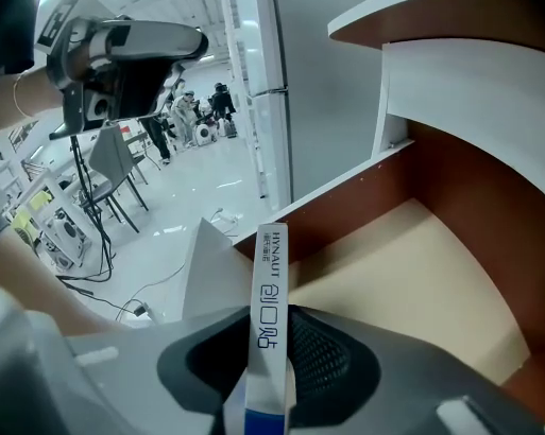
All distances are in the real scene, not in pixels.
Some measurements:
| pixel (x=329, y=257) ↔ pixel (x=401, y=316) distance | 12.0 cm. |
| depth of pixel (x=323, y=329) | 6.4 cm. |
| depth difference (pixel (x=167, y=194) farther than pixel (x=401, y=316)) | 147.9 cm. |
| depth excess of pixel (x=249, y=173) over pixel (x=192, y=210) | 34.3 cm. |
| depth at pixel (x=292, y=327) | 8.6 cm. |
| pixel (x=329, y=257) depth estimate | 22.2 cm. |
